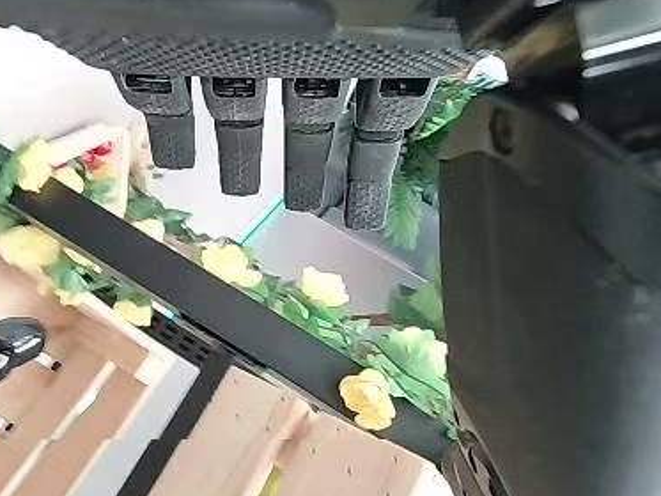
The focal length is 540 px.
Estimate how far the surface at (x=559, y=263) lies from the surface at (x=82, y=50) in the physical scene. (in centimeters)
Going straight from the surface at (x=82, y=50) to the surface at (x=559, y=263) covers 6.6 centimeters.

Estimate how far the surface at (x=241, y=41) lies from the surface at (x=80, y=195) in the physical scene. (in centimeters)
Going straight from the surface at (x=80, y=195) to the surface at (x=241, y=41) covers 33.8 centimeters.

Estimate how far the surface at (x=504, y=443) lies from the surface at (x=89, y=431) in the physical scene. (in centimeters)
Going straight from the surface at (x=89, y=431) to the surface at (x=504, y=443) covers 53.8 centimeters.

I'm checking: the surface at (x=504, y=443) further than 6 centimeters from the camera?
Yes.

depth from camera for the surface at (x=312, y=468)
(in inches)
From the lens, the surface at (x=312, y=468) is about 10.3 inches away.

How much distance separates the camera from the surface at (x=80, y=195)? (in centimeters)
The surface at (x=80, y=195) sits 35.9 centimeters from the camera.

